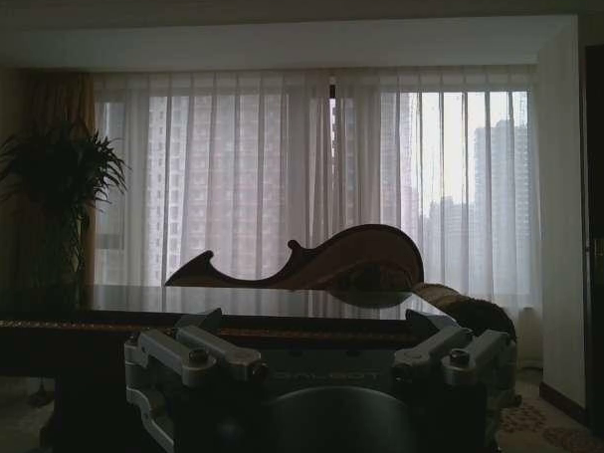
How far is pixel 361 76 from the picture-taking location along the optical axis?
302.2 cm

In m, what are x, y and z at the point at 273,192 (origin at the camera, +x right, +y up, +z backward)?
(-0.221, 0.262, -3.007)

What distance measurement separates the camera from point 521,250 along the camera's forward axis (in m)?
2.891

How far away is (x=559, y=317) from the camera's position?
221.7cm

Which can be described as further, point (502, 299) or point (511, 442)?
point (502, 299)

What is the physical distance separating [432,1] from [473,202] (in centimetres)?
144.4

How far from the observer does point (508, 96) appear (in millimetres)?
2941

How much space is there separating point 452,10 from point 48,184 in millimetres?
2502

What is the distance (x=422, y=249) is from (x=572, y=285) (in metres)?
1.003

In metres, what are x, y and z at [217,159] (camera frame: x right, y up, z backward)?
(-0.661, 0.523, -3.039)

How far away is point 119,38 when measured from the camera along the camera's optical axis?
7.761 feet

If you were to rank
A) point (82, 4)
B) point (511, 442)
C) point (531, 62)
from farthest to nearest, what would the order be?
point (531, 62)
point (82, 4)
point (511, 442)

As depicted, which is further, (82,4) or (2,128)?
(2,128)

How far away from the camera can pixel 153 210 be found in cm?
305.4

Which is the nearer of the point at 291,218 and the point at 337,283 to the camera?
the point at 337,283

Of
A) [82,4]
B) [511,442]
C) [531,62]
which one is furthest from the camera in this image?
[531,62]

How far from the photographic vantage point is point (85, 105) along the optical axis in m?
2.982

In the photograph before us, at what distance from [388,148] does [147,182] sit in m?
1.905

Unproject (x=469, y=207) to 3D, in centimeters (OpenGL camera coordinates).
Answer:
(125.1, 14.2, -291.9)

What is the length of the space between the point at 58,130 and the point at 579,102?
3.005 meters

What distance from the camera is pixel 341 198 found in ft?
9.783

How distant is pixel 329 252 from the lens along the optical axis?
2374 mm

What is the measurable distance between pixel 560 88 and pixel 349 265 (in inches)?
61.36
